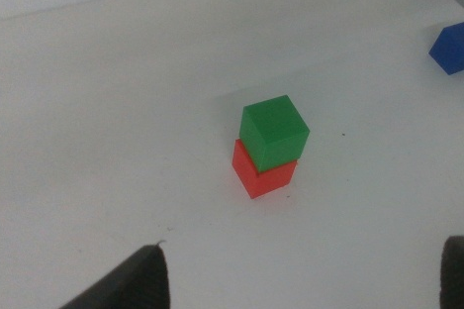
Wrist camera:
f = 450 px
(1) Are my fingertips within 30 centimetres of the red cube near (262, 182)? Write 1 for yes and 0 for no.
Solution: 0
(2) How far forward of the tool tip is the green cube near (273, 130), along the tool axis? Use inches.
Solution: 12.0 inches.
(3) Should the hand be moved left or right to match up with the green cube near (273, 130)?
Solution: Left.
